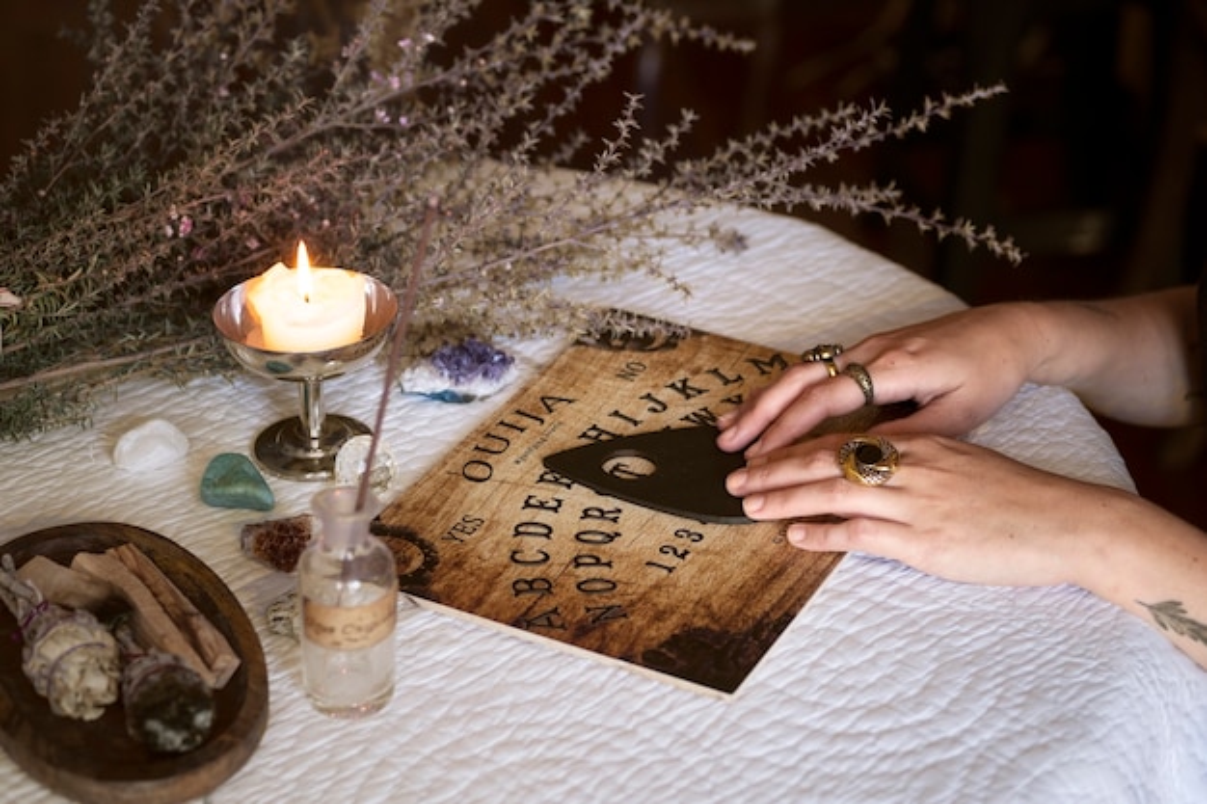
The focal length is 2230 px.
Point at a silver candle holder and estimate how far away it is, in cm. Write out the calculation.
Pixel: (309, 373)
Edges: (297, 479), (367, 276)
Size in pixels = √((367 - 297)² + (479 - 276)²) = 215 px
Real size ≈ 11.7 cm
Depth = focal length × real size / size in pixels = 2230 × 11.7 / 215 = 121.4 cm
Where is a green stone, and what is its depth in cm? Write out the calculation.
Pixel: (236, 484)
Edges: (205, 473), (274, 500)
Size in pixels = √((274 - 205)² + (500 - 473)²) = 74 px
Real size ≈ 4.0 cm
Depth = focal length × real size / size in pixels = 2230 × 4.0 / 74 = 120.5 cm
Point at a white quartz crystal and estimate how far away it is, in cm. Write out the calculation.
Pixel: (149, 446)
Edges: (114, 455), (186, 438)
Size in pixels = √((186 - 114)² + (455 - 438)²) = 74 px
Real size ≈ 4.0 cm
Depth = focal length × real size / size in pixels = 2230 × 4.0 / 74 = 120.5 cm
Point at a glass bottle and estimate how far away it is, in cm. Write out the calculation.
Pixel: (346, 608)
Edges: (342, 486), (351, 716)
Size in pixels = √((351 - 342)² + (716 - 486)²) = 230 px
Real size ≈ 10.6 cm
Depth = focal length × real size / size in pixels = 2230 × 10.6 / 230 = 102.8 cm
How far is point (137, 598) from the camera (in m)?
1.072
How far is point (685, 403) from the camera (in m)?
1.292
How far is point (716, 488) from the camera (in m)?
1.203
